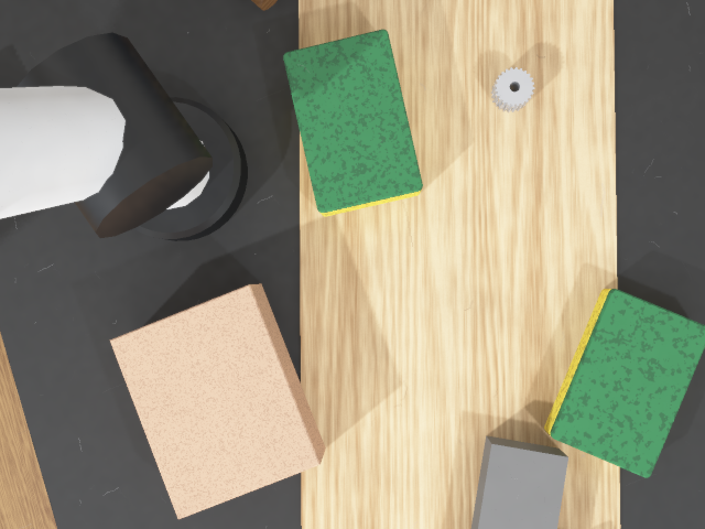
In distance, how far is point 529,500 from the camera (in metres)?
0.525

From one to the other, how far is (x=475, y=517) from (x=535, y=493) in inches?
1.81

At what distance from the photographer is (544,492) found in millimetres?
524

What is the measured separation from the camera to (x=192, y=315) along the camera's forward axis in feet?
1.682

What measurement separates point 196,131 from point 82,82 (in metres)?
0.146

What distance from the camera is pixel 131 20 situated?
57.2cm

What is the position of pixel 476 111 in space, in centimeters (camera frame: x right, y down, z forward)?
(8.5, -10.4, 55.9)

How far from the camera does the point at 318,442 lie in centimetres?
53.7

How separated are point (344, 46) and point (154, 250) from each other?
191 millimetres

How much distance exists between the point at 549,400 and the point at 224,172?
0.266 metres

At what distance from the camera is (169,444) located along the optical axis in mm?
511

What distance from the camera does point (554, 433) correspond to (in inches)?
20.77

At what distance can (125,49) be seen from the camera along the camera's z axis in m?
0.410

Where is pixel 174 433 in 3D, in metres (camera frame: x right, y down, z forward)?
(-0.112, 0.106, 0.511)

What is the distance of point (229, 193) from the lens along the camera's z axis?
0.532 meters

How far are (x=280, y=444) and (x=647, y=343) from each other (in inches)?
9.56

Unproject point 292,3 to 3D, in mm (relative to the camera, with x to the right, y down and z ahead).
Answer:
(-42, -182, 568)
